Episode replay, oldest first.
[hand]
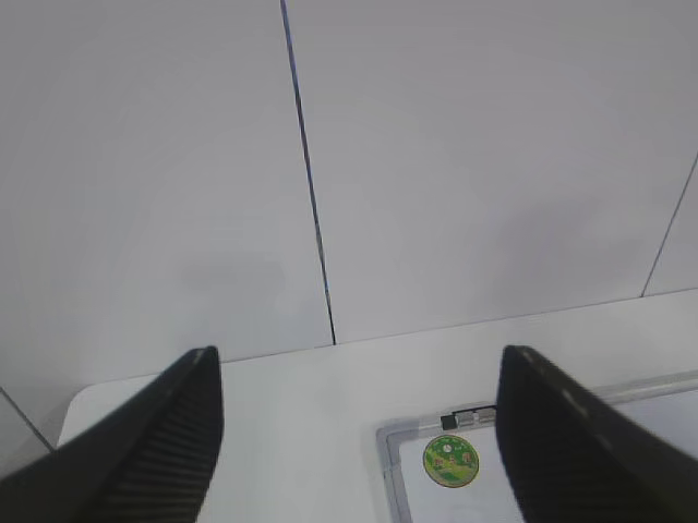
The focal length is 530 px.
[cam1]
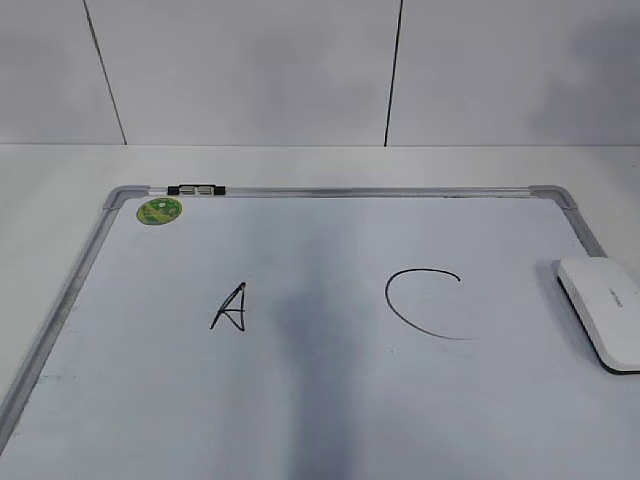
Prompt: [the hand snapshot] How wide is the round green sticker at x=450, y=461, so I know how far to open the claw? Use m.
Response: 0.055

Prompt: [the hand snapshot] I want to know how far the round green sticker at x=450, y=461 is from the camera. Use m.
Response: 0.533

